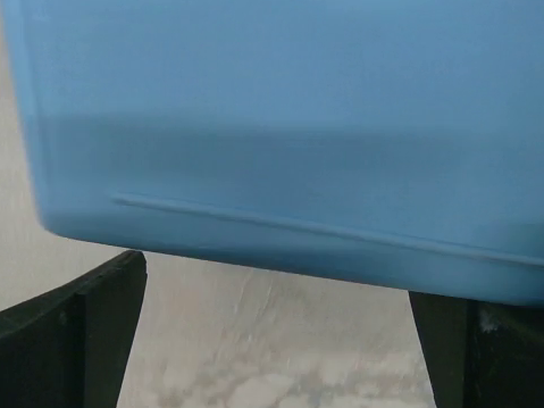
[request] The spot at x=17, y=166 — depth? No need to be exact.
[reply] Approximately 0.17 m
[request] Measure how far the spot at x=267, y=47 and the spot at x=267, y=198 are from each other. No need to be exact.
[reply] Approximately 0.03 m
[request] I'd like the distance from the camera to the spot at x=89, y=191. No need to be exact.
[reply] Approximately 0.09 m
[request] what is distance of the spot at x=267, y=47 to the camera
No need to be exact.
[reply] Approximately 0.07 m
[request] What's the distance to the spot at x=416, y=360 from the camera position? No need to be exact.
[reply] Approximately 0.21 m
[request] Camera distance of the spot at x=117, y=33? No need to be exact.
[reply] Approximately 0.07 m
[request] What's the distance to the spot at x=267, y=198 from the camera position? No need to be exact.
[reply] Approximately 0.08 m
